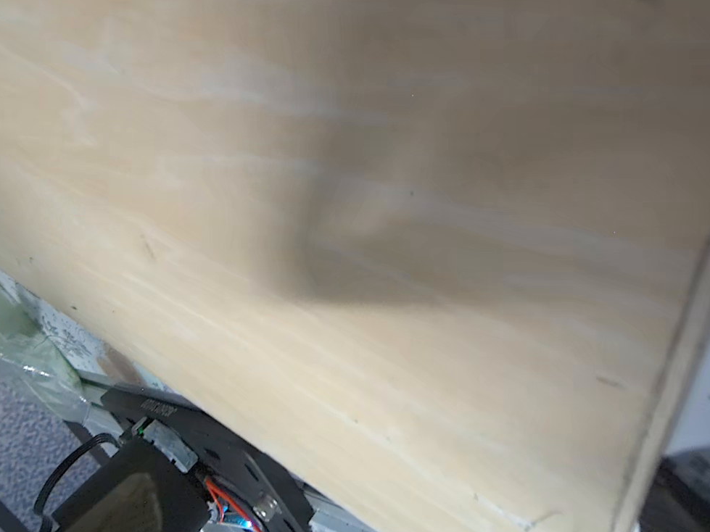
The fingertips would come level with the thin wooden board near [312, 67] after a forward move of two centimetres.
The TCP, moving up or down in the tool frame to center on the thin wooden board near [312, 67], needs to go seven centimetres up.
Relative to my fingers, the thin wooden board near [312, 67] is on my left.
